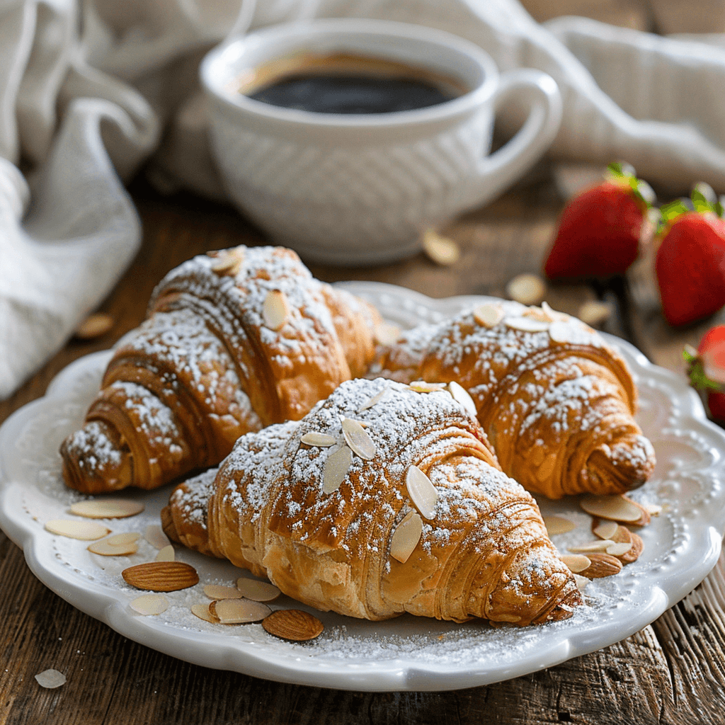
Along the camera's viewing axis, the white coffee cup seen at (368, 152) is 52.1 cm out.
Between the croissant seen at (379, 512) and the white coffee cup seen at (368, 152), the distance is 19.6 cm.
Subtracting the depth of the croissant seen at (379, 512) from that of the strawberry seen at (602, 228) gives 17.7 cm.
